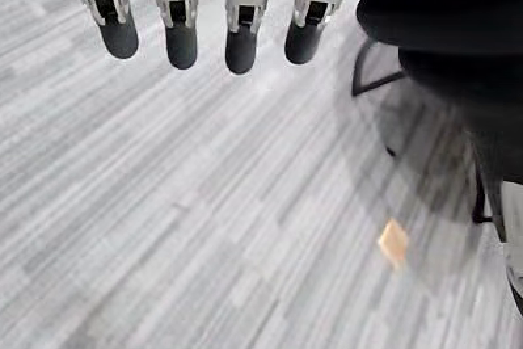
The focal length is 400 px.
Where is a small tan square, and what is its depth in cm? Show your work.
Pixel: (395, 238)
Opposite edges: (384, 227), (405, 258)
Apparent size = √((405 − 384)² + (258 − 227)²) = 37 px
True size ≈ 9.9 cm
Depth = focal length × true size ÷ apparent size = 400 × 9.9 ÷ 37 = 107.0 cm
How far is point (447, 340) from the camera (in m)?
1.039
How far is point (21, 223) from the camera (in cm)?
52.5
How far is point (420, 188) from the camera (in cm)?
113.5
